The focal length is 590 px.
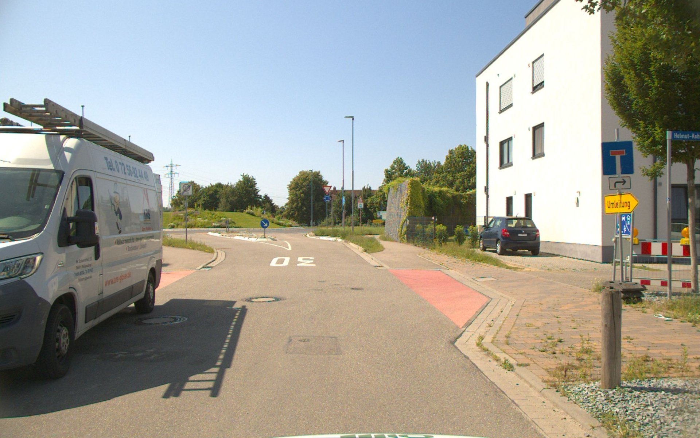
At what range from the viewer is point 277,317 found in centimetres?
894

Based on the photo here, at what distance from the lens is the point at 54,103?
6035 mm

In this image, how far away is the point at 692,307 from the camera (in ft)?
28.8

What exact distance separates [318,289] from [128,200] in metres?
5.28

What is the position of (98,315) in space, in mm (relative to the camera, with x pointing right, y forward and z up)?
(-2928, 6694, -1078)

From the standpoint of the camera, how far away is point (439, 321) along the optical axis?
351 inches

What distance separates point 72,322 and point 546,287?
1008cm

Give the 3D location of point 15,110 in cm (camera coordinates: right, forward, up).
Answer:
(-341, 588, 100)

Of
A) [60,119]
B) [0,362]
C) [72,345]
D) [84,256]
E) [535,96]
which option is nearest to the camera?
[0,362]

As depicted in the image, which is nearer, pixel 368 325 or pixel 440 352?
pixel 440 352

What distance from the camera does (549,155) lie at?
981 inches

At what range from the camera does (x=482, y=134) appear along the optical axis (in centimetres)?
3507

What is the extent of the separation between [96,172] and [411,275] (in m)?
10.8

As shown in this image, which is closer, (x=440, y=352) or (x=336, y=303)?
(x=440, y=352)

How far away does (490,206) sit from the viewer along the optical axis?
3355 centimetres

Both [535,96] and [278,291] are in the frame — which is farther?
[535,96]

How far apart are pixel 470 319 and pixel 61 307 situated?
5886 mm

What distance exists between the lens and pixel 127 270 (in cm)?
790

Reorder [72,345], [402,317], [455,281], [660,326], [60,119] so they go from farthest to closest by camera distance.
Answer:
1. [455,281]
2. [402,317]
3. [660,326]
4. [60,119]
5. [72,345]

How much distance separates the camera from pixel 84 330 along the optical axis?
20.4 ft

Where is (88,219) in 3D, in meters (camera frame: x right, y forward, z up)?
(-2.70, 5.93, -0.03)

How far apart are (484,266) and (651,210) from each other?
21.6ft

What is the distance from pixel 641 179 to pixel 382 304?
13830mm
